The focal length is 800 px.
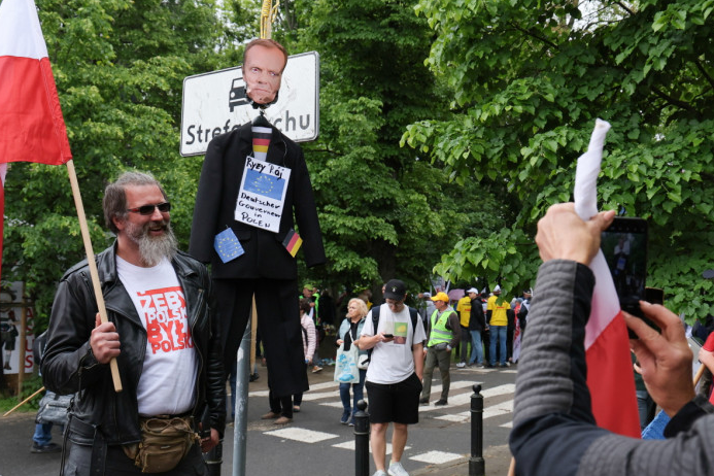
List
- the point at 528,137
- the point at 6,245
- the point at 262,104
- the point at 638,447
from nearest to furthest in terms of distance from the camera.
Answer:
the point at 638,447, the point at 262,104, the point at 528,137, the point at 6,245

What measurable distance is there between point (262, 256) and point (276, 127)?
2.73 ft

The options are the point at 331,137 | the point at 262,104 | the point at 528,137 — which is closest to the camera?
the point at 262,104

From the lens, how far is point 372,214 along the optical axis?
19587mm

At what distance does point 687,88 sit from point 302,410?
8.51 metres

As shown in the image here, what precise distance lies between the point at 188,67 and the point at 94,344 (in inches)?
695

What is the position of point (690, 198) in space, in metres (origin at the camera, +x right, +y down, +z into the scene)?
(2.64, -0.31, 6.25)

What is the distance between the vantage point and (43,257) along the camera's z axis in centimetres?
1320

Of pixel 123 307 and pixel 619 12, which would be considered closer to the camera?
pixel 123 307

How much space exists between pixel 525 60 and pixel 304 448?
5819 millimetres

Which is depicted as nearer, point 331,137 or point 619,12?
point 619,12

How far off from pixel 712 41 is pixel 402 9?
539 inches

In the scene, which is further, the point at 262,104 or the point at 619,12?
the point at 619,12

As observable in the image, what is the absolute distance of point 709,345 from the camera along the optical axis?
5.23 metres

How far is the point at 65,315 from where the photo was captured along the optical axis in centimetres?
352

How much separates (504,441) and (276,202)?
8.07 meters

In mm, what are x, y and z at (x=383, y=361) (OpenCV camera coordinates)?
(286, 1305, 8517)

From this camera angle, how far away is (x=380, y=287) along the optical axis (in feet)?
67.1

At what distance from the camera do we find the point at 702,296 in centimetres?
620

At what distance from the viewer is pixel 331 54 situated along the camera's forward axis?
2064cm

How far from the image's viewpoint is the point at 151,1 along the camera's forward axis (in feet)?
80.0

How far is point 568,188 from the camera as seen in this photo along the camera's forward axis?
254 inches

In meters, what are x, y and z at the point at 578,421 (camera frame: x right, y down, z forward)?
(0.38, 0.31, 1.35)
